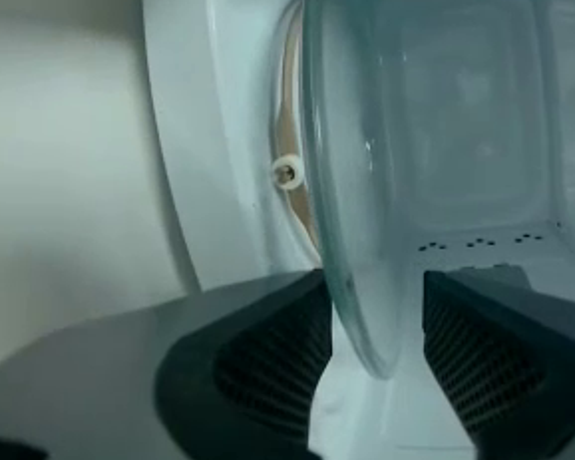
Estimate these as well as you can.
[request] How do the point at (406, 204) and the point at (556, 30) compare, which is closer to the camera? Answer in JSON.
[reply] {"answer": "point at (556, 30)"}
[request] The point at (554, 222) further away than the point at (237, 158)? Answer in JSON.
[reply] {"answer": true}
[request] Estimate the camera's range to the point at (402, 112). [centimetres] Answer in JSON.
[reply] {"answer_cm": 28.7}
